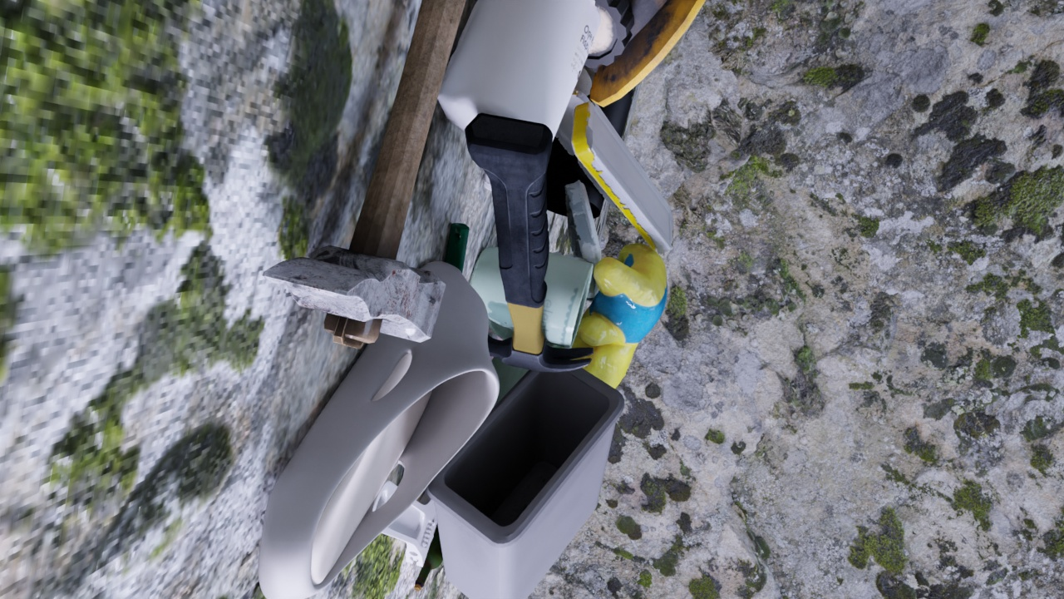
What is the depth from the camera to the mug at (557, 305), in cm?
72.5
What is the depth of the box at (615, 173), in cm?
79.0
